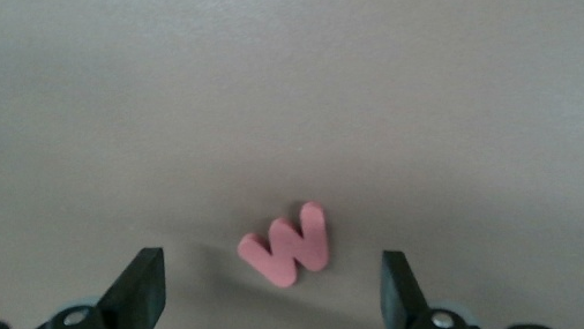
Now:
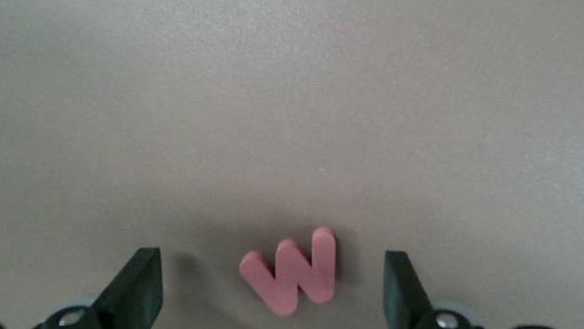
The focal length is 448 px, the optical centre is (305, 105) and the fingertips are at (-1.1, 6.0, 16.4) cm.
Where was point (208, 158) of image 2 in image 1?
[194, 155]
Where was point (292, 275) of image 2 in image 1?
[287, 249]
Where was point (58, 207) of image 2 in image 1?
[65, 221]
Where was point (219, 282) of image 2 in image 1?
[221, 263]
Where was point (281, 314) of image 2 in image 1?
[281, 286]
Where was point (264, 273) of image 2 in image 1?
[261, 251]
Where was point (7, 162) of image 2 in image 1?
[12, 188]
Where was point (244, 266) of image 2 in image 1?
[242, 248]
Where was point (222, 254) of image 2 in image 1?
[221, 238]
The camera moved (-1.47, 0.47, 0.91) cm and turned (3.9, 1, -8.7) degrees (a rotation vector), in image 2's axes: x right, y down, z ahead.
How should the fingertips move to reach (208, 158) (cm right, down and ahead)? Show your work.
Same point in image 1: (194, 155)
Lens distortion: small
Without the rotation = (194, 155) rotated by (-3.9, -1, 8.7) degrees = (176, 168)
Shift in x = 176 - 208 = -32 px
Pixels from centre = 176 - 305 = -129 px
Depth = (focal length × move right - pixels from centre × move ahead) / shift = (448 × (-1.47) - (-129) × 0.91) / (-32) = (-658.56 - (-117.39)) / (-32) = -541.17 / (-32) = 16.9 cm
Right of the camera = (x - centre x) × depth / focal length = (208 - 305) × 16.9 / 448 = -3.7 cm
Down from the camera = (y - centre y) × depth / focal length = (158 - 105) × 16.9 / 448 = 2.0 cm
From the fingertips = (right, down, depth) - fingertips = (-3.7, 2.0, 16.9) - (-1.1, 6.0, 16.4) = (-2.6, -4.0, 0.5) cm
Between the fingers? no
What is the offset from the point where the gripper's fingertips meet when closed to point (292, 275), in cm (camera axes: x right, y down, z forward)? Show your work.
Same point in image 1: (287, 249)
Lens distortion: small
Without the rotation = (287, 249) rotated by (-3.9, -1, 8.7) degrees = (254, 278)
Shift in x = 254 - 292 = -38 px
Pixels from centre = 254 - 305 = -51 px
Depth = (focal length × move right - pixels from centre × move ahead) / shift = (448 × (-1.47) - (-51) × 0.91) / (-38) = (-658.56 - (-46.41)) / (-38) = -612.15 / (-38) = 16.1 cm
Right of the camera = (x - centre x) × depth / focal length = (292 - 305) × 16.1 / 448 = -0.5 cm
Down from the camera = (y - centre y) × depth / focal length = (275 - 105) × 16.1 / 448 = 6.1 cm
From the fingertips = (right, down, depth) - fingertips = (-0.5, 6.1, 16.1) - (-1.1, 6.0, 16.4) = (0.6, 0.1, -0.3) cm
Between the fingers? yes
